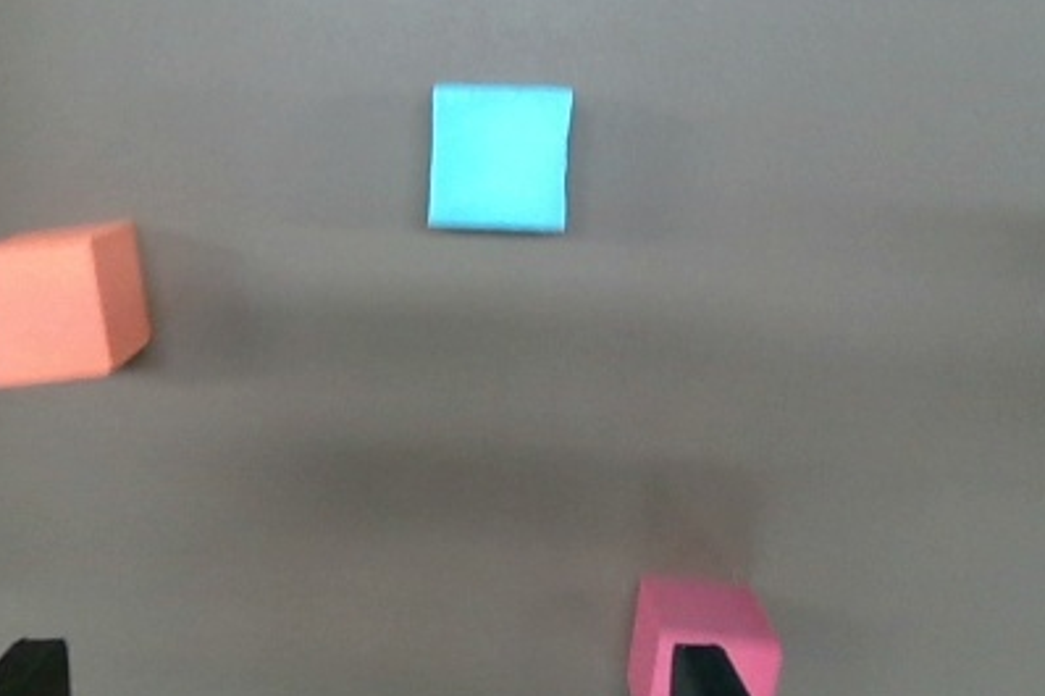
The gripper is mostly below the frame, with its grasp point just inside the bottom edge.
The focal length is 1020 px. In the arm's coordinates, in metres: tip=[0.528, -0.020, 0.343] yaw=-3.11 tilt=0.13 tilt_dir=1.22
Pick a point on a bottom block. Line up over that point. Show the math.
Bottom block: pixel (678, 610)
Spot straight below the gripper: (451, 261)
Gap right in the image ~ 0.111 m
Gap up in the image ~ -0.173 m
Image right, in the arm's axes = (cos(yaw), sin(yaw)) = (cos(-3.11), sin(-3.11)) = (-1.000, -0.032)
Image up, in the arm's axes = (-sin(yaw), cos(yaw)) = (0.032, -1.000)
Move = gap right * image right + gap up * image up = 0.111 * (-1.000, -0.032) + (-0.173) * (0.032, -1.000) = (-0.117, 0.169) m
Target = tip + move = (0.528, -0.020) + (-0.117, 0.169) = (0.411, 0.149) m
Distance to move = sqrt((-0.117)**2 + 0.169**2) = 0.206 m
Already lined up (within 0.02 m)? 0.206 >= 0.02, so no
